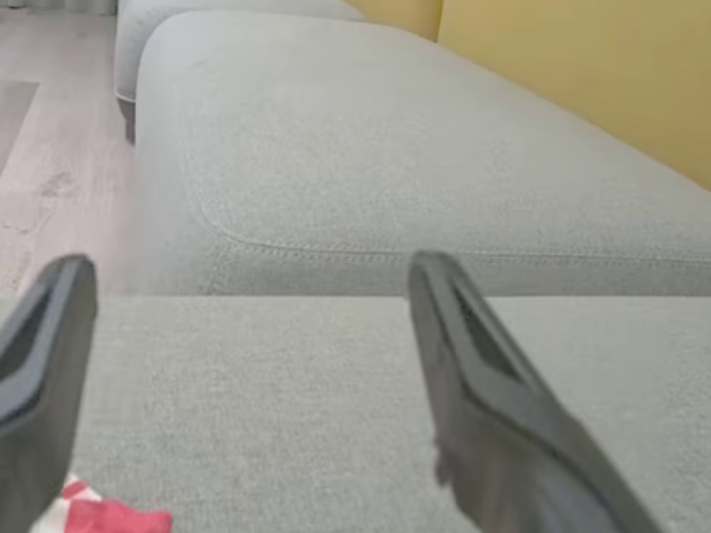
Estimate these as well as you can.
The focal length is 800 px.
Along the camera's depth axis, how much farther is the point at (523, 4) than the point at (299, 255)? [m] around 0.727 meters
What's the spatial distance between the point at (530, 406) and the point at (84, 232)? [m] around 1.311 meters
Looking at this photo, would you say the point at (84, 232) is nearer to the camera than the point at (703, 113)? no
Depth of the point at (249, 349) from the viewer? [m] around 0.370 meters
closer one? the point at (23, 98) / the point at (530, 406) the point at (530, 406)
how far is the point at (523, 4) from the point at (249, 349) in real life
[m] around 1.110 meters
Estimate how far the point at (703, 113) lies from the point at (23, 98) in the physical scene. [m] around 1.669 meters
